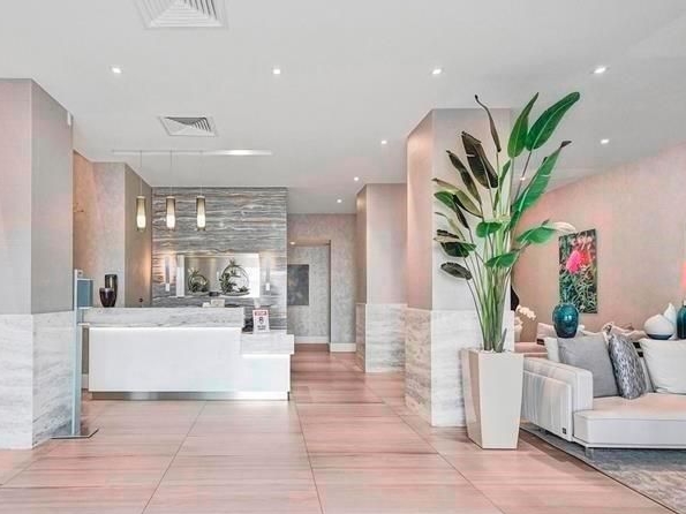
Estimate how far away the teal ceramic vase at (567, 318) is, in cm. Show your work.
Edges: (565, 302), (565, 338)
Real size ≈ 35.0 cm
Size in pixels = 338 − 302 = 36 px
Focal length ≈ 520 px
Depth = focal length × real size ÷ size in pixels = 520 × 35.0 ÷ 36 = 505.6 cm
